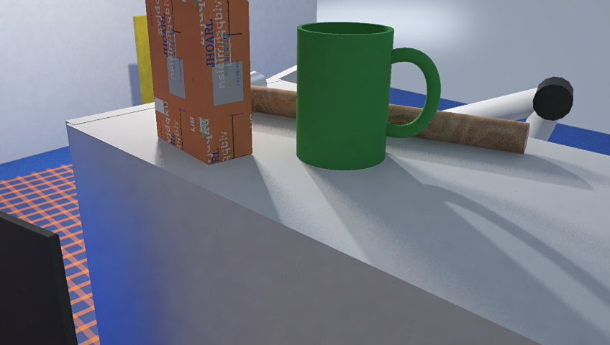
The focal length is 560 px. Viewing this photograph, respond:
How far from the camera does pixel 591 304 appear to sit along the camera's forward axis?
0.840ft

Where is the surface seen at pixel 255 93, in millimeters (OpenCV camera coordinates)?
(-48, -76, 529)

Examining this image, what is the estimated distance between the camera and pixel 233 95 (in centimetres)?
40.7

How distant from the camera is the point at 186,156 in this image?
429 mm

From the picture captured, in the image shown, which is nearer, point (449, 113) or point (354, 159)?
point (354, 159)

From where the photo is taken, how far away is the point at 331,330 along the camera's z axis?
0.321 meters

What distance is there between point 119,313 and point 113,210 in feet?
0.378

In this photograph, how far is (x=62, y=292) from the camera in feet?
1.279

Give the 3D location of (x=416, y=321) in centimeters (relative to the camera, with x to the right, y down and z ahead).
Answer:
(5.5, 7.3, 27.4)

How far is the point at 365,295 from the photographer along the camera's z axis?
294mm

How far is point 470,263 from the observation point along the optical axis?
28.8 centimetres

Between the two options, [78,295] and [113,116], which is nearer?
[113,116]

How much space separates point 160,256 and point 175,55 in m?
0.158

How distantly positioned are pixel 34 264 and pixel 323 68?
9.65 inches

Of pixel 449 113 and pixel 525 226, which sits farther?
pixel 449 113

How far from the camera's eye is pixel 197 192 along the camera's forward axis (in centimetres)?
38.1

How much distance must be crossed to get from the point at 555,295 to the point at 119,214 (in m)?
0.350
